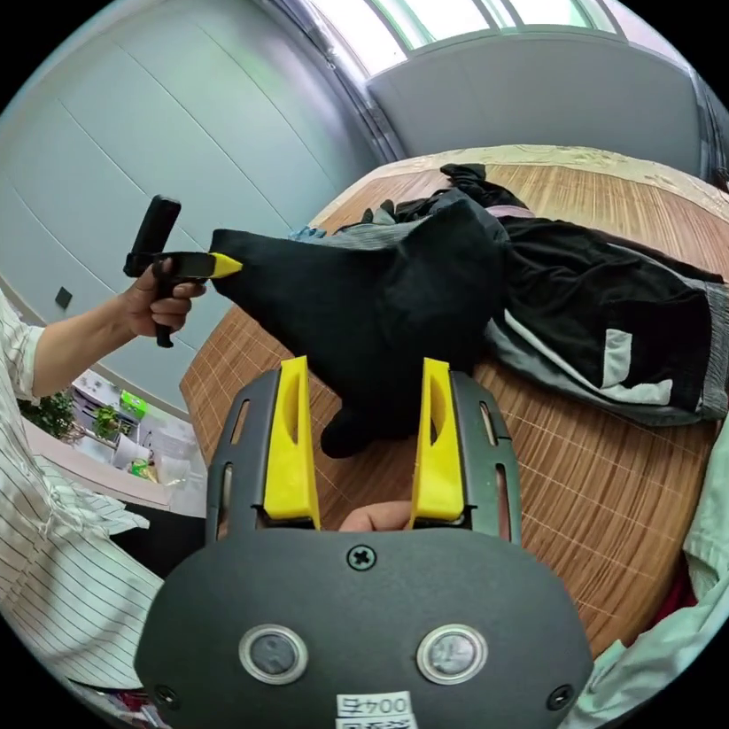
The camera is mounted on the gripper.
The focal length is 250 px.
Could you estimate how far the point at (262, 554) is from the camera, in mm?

Somewhere near 43 millimetres.

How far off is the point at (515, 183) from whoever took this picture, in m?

Looks like 0.566 metres.

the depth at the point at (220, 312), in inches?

Its depth is about 57.2 inches.

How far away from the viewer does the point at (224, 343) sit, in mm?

Somewhere near 881 millimetres.

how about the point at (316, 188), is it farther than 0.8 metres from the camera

Yes.

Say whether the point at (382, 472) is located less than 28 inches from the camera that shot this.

Yes.

